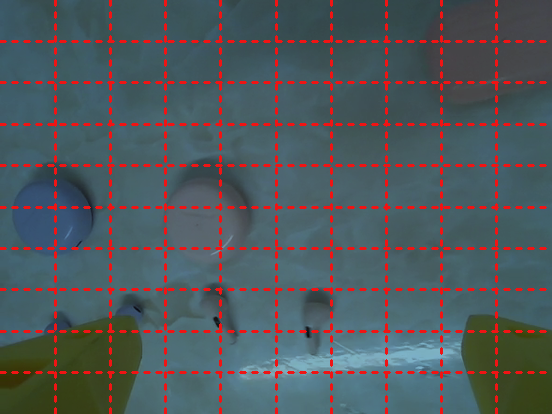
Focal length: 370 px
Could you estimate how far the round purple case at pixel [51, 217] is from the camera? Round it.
roughly 22 centimeters

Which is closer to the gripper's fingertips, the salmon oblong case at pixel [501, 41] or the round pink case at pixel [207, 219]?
the round pink case

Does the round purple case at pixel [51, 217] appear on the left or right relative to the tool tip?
left

